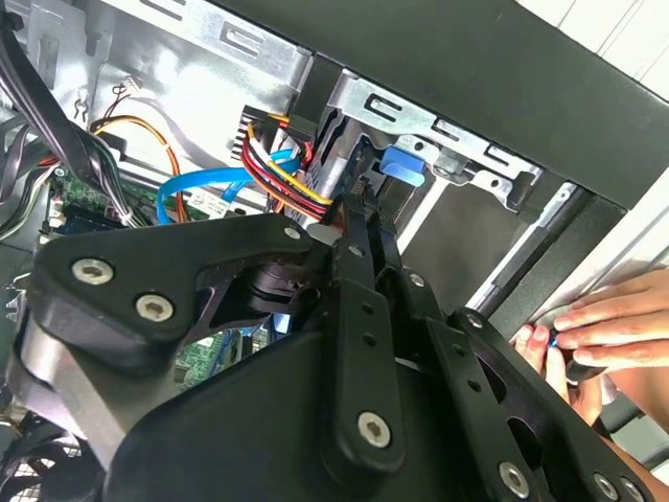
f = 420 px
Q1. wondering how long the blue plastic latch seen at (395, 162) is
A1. About 0.017 m.

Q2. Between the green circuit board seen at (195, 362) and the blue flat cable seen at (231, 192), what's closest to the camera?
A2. Going with the blue flat cable.

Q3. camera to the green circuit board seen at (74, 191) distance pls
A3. About 0.295 m.

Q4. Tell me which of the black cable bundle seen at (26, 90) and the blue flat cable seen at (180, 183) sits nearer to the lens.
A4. The black cable bundle sits closer.

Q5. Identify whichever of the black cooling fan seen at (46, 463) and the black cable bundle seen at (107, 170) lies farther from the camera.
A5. The black cooling fan, it's more distant.

